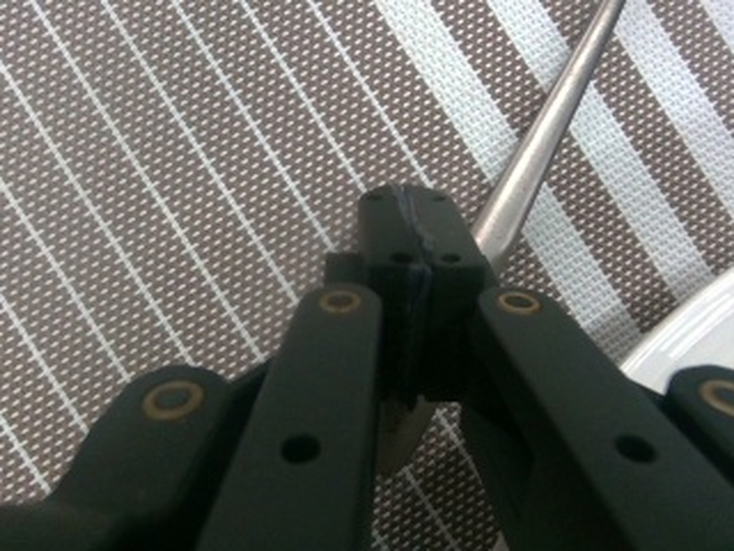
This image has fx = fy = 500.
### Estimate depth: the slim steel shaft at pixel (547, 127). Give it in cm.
It's 10.8 cm away.

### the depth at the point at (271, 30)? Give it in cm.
Around 10.6 cm.

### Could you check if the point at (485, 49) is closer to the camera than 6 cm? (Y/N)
N.

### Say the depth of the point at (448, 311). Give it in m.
About 0.083 m.

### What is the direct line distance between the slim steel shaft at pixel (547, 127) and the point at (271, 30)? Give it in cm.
The distance is about 6.3 cm.

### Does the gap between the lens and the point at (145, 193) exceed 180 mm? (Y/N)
N.

